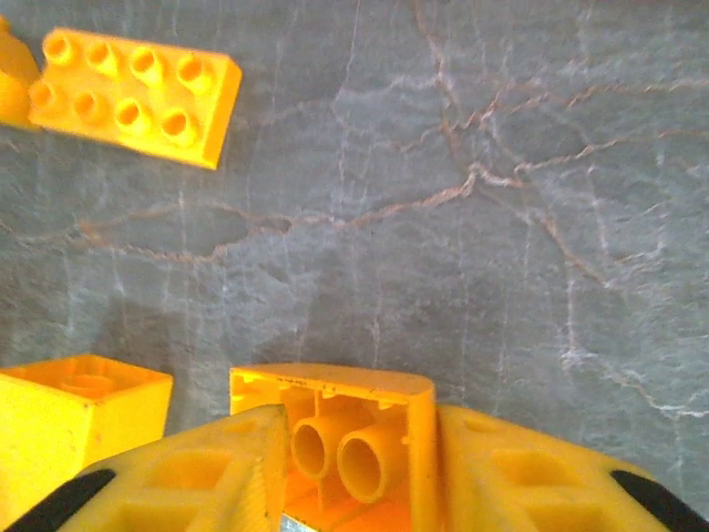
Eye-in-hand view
Since the upside-down yellow brick at pixel (343, 427) won't move, the flat eight-stud brick at pixel (133, 94) must go to the right in the image to meet it.
In image terms, the vertical direction the flat eight-stud brick at pixel (133, 94) must move to reach the plain brick at pixel (78, 427) is down.
In image coordinates, the gripper lies on the following side of the plain brick at pixel (78, 427): right.
the on-screen vertical direction for getting the upside-down yellow brick at pixel (343, 427) to the flat eight-stud brick at pixel (133, 94) is up
